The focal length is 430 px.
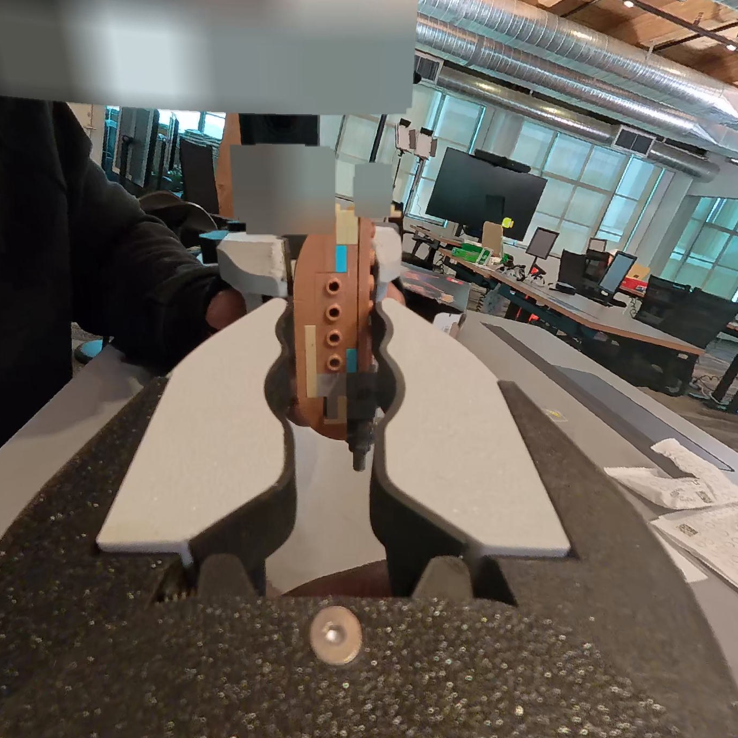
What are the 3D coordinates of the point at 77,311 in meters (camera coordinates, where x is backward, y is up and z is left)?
(-0.364, 0.054, 0.262)

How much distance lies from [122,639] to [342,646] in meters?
0.025

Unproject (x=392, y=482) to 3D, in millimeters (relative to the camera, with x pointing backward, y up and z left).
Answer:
(-75, -18, -3)

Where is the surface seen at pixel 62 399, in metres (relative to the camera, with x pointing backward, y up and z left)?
(-0.287, -0.020, 0.214)

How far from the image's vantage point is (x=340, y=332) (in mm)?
132

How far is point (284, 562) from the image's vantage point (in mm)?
232

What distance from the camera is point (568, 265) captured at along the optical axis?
3.967 metres

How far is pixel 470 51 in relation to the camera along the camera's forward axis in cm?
460.9

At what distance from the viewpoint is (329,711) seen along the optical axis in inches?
1.84

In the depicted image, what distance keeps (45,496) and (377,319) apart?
8.2cm

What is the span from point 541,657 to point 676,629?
2.1cm

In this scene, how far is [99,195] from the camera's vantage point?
1.087ft

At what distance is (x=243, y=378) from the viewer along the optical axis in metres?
0.093

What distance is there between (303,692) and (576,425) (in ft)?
1.775

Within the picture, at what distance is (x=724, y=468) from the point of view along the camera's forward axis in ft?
1.803

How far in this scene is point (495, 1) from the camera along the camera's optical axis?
393.0 cm

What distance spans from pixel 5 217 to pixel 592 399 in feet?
2.224
